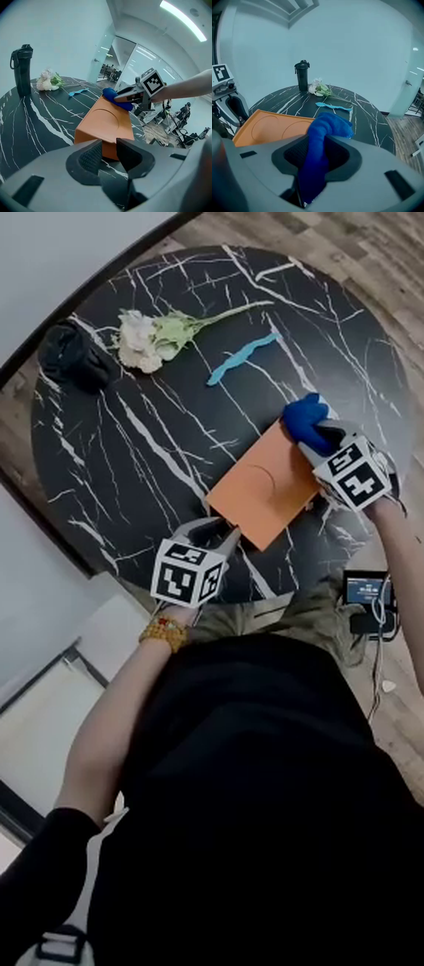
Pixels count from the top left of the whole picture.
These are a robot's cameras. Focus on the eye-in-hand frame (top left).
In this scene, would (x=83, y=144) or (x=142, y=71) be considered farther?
(x=142, y=71)

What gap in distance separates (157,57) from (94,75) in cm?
267.5

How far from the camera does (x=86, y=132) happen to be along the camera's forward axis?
113mm

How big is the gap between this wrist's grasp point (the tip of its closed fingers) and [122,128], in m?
0.065

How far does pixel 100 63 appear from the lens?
7.035 ft

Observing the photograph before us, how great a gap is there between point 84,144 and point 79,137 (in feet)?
0.148

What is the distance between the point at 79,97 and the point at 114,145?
30.0cm

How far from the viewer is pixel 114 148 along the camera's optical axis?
12.3 cm

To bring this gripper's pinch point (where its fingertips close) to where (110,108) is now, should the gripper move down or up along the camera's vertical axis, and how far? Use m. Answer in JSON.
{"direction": "up", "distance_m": 0.045}

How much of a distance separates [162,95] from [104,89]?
0.770 feet

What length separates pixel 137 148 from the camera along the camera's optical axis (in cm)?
6.0

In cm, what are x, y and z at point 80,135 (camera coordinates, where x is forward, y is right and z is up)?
(11.3, -5.0, -5.8)

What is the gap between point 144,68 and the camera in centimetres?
207.6

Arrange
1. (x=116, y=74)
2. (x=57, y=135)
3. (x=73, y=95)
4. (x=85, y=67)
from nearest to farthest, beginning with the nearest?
1. (x=57, y=135)
2. (x=73, y=95)
3. (x=85, y=67)
4. (x=116, y=74)

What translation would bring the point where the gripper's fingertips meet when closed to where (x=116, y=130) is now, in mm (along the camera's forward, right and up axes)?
(41, 15, -6)

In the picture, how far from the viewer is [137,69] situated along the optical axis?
2.182 meters

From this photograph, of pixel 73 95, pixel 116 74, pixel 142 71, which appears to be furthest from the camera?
pixel 116 74

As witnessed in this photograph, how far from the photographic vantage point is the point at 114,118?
0.610ft

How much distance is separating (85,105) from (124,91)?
19.5cm

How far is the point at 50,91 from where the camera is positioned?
26.7cm

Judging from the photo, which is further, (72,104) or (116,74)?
(116,74)

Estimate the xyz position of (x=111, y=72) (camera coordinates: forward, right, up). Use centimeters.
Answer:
(390.4, 36.6, 223.6)

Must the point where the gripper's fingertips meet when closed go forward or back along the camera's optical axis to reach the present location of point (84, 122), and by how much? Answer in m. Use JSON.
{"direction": "forward", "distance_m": 0.020}

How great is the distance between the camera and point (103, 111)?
0.193 m

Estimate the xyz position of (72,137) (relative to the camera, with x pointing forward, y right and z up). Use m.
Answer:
(0.154, -0.096, -0.091)

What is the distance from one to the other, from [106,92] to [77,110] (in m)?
0.144
